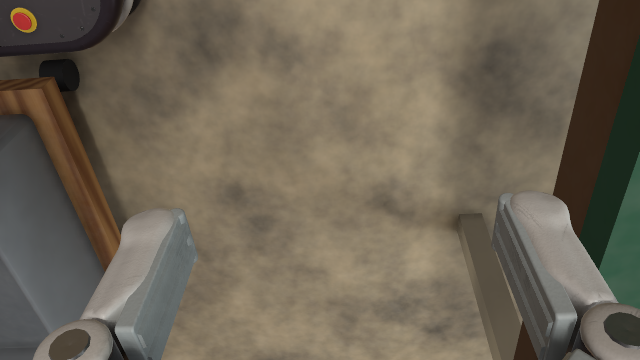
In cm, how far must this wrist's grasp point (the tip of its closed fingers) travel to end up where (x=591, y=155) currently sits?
62.3

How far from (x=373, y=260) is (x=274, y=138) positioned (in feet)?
1.853

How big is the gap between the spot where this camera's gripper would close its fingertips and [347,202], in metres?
1.452

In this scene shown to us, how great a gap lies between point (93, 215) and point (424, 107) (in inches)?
36.03

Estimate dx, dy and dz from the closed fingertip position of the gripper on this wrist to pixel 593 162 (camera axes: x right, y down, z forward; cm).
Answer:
(33.6, -3.2, 51.9)

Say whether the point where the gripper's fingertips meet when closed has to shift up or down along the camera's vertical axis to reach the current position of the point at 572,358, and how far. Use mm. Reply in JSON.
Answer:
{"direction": "down", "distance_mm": 17}

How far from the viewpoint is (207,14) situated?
1.233 meters

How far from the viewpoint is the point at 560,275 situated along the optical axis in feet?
0.299

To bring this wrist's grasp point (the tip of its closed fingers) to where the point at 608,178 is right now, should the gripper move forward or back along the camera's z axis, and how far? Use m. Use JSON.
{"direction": "forward", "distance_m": 0.463}

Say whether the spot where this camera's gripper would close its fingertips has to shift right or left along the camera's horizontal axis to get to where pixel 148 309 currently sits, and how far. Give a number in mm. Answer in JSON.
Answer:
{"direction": "left", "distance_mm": 37}

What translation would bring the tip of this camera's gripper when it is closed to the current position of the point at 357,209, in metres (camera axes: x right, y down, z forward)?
(0.111, 0.081, 1.464)

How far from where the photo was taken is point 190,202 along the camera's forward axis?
1.585 m

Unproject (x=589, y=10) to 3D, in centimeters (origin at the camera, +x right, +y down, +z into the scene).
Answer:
(63.3, -39.8, 120.3)

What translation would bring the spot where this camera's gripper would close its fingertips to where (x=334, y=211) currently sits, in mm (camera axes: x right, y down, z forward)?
(40, 88, 1471)

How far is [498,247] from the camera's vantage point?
11.4 centimetres

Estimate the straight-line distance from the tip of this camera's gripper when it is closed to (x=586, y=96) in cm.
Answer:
63.6

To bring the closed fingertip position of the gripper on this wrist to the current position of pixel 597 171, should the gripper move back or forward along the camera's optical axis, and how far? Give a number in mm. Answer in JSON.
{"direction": "forward", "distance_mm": 509}

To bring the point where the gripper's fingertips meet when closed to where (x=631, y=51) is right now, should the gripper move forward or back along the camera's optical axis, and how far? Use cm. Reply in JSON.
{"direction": "forward", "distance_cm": 42.0}

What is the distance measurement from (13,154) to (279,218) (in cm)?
76.2

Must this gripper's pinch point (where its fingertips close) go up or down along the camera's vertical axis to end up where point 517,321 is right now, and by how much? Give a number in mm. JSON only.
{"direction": "down", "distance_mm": 336}
